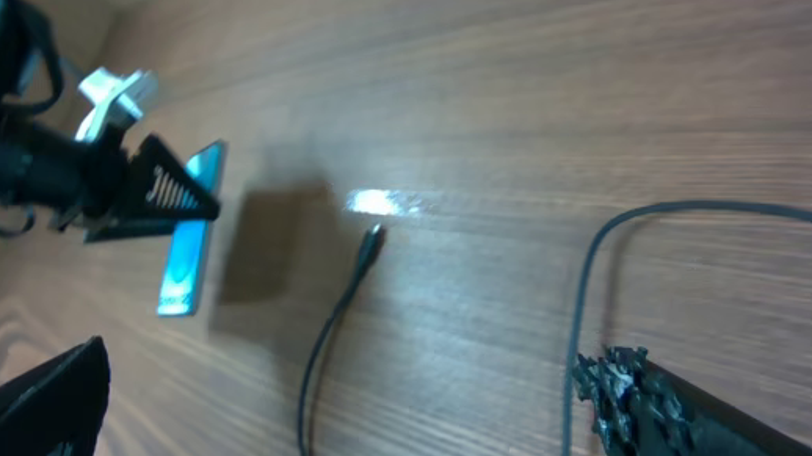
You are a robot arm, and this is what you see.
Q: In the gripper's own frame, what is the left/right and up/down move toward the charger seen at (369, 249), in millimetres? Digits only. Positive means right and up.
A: 9, -122
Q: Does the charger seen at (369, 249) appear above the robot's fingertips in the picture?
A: yes
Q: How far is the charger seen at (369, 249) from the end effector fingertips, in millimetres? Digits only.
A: 269
